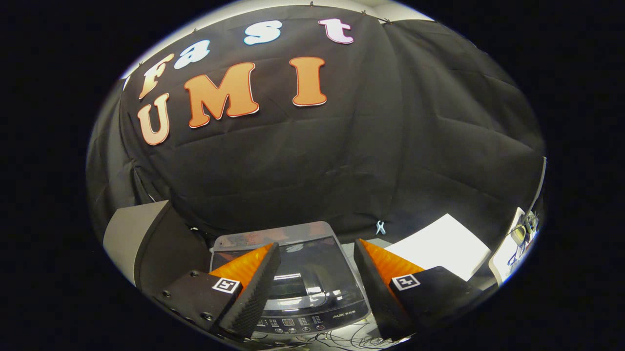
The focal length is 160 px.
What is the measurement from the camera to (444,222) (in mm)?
477

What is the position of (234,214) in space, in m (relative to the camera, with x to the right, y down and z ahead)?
(-0.565, 0.289, 0.948)

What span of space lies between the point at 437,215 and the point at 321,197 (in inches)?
36.97

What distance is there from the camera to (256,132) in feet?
2.459

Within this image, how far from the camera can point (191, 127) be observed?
0.585m

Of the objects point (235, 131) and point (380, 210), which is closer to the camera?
point (235, 131)

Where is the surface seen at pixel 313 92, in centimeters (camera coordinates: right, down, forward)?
(-2.0, -52.8, 73.2)

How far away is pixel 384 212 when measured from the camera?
1255 millimetres

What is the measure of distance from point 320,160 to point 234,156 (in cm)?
50.5

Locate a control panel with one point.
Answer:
[293, 322]

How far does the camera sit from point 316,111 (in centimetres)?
79.6

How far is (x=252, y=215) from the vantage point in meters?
0.986

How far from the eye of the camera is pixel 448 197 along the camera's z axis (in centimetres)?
81.7

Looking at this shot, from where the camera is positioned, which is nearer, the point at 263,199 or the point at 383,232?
the point at 263,199

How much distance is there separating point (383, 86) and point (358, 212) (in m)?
1.120

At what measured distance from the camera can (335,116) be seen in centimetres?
83.9

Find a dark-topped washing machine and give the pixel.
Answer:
[298, 278]

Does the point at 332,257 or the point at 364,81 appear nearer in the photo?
the point at 332,257

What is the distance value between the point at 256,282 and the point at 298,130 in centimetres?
83.4
